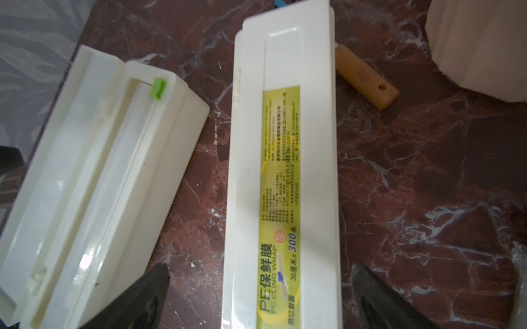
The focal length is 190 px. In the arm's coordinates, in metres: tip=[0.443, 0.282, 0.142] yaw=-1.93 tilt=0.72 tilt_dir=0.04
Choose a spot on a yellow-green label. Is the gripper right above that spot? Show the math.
Yellow-green label: pixel (279, 262)
Going straight down, the gripper lands at: (276, 252)
Gap right in the image ≈ 0.002 m
Gap up in the image ≈ -0.006 m
Image right, in the arm's axes = (cos(yaw), sin(yaw)) = (cos(-1.93), sin(-1.93)) = (-0.352, -0.936)
Image up, in the arm's axes = (-sin(yaw), cos(yaw)) = (0.936, -0.352)
Move = gap right × image right + gap up × image up = 0.002 × (-0.352, -0.936) + (-0.006) × (0.936, -0.352) = (-0.006, 0.000) m
Goal = tip + move = (0.443, 0.282) + (-0.006, 0.000) = (0.437, 0.282) m
Distance to move = √((-0.006)² + 0.000²) = 0.006 m
Lined up (within 0.02 m)? 0.006 < 0.02, so yes
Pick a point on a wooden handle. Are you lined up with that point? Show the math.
Wooden handle: pixel (355, 71)
Going straight down, the gripper lands at: (276, 252)
Gap right in the image ≈ 0.073 m
Gap up in the image ≈ 0.161 m
Image right, in the arm's axes = (cos(yaw), sin(yaw)) = (cos(-1.93), sin(-1.93)) = (-0.352, -0.936)
Image up, in the arm's axes = (-sin(yaw), cos(yaw)) = (0.936, -0.352)
Move = gap right × image right + gap up × image up = 0.073 × (-0.352, -0.936) + 0.161 × (0.936, -0.352) = (0.125, -0.125) m
Goal = tip + move = (0.443, 0.282) + (0.125, -0.125) = (0.568, 0.157) m
Distance to move = √(0.125² + (-0.125)²) = 0.177 m
Lined up (within 0.02 m)? 0.177 ≥ 0.02, so no
